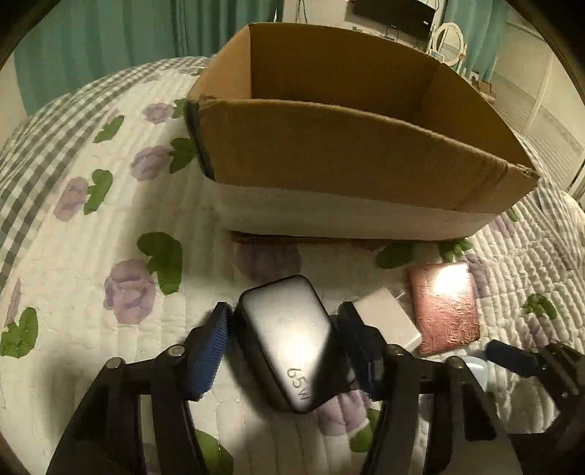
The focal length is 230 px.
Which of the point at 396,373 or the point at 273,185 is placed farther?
the point at 273,185

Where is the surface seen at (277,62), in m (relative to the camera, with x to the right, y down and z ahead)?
(-0.006, -0.189, 0.168)

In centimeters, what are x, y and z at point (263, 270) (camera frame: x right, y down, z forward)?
(-1.3, 1.3, 14.4)

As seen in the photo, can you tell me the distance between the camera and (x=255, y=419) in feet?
0.304

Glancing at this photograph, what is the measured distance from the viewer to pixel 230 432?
8.4 centimetres

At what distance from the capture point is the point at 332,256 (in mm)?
158

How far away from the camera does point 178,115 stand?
0.202m

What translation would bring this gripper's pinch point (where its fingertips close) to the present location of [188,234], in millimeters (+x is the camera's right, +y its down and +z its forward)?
(-64, -45, 14)

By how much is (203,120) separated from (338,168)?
0.174 ft

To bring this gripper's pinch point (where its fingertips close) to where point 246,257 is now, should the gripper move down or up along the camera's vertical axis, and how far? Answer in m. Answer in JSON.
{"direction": "up", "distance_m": 0.030}

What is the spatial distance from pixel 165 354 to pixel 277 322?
5.1 centimetres

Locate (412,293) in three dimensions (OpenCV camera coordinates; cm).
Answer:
(9.5, 3.2, 14.4)

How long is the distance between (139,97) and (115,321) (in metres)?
0.276

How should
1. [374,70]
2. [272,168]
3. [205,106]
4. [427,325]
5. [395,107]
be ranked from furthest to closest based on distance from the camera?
[395,107] > [374,70] > [427,325] > [272,168] > [205,106]

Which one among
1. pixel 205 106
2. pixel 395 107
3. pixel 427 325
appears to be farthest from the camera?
pixel 395 107

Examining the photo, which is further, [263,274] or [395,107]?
[395,107]

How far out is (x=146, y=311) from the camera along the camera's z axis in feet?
0.361

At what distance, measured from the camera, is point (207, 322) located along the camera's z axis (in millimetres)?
94

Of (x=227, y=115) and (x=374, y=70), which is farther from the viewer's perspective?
(x=374, y=70)

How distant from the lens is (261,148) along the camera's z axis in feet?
0.244

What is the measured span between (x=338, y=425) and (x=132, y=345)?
12.6cm

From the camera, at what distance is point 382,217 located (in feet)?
0.377

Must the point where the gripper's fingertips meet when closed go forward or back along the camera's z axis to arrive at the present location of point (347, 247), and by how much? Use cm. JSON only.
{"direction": "forward", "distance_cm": 3.2}

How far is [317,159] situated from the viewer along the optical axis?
0.078 metres

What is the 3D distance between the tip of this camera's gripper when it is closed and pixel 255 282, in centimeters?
2.4

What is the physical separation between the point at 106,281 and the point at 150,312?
41mm

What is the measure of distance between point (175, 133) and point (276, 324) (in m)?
0.206
